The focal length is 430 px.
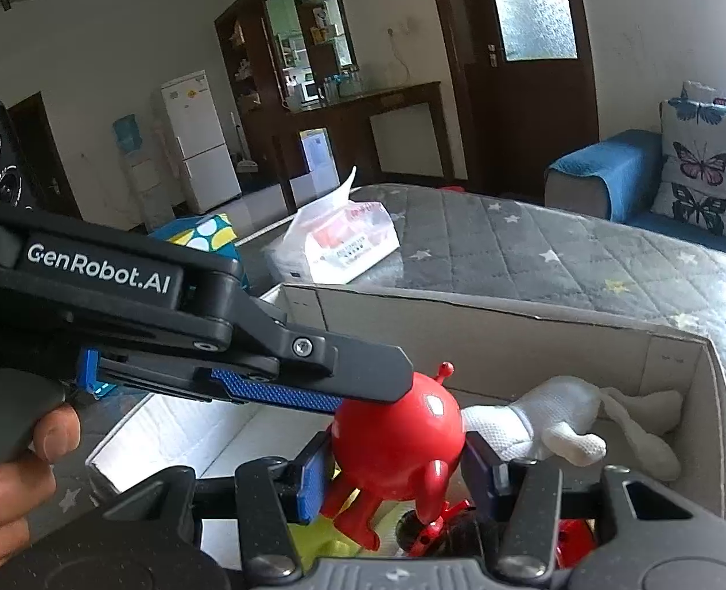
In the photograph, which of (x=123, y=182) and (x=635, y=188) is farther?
(x=123, y=182)

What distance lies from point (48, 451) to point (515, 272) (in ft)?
1.248

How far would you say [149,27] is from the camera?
3.413 metres

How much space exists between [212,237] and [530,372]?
1.127 ft

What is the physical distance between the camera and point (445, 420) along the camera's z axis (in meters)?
0.117

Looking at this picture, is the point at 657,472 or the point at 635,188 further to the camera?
the point at 635,188

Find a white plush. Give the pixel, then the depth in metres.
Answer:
[558,412], 0.178 metres

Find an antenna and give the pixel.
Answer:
[446,371]

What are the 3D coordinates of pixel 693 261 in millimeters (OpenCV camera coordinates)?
(325, -43, 331)

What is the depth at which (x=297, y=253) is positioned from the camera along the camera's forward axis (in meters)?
0.410

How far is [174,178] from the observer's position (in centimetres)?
403.2

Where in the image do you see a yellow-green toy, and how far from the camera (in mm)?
(323,544), 153 mm

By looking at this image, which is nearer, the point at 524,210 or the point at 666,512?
the point at 666,512

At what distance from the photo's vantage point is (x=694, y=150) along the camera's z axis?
1026 millimetres

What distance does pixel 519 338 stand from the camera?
223mm

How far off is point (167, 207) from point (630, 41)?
417.8 cm

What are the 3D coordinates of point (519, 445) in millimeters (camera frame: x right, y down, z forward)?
(68, 65, 170)

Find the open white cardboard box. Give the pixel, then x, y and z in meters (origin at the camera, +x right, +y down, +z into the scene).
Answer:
(512,309), at (0.081, 0.007, 0.221)

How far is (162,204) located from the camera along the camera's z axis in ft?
13.243

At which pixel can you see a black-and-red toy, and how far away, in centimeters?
(455, 532), 12.6 centimeters

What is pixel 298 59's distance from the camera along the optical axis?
370.8 cm

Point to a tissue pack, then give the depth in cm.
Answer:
(346,234), 43.6 cm

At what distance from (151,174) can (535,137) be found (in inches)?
142.83
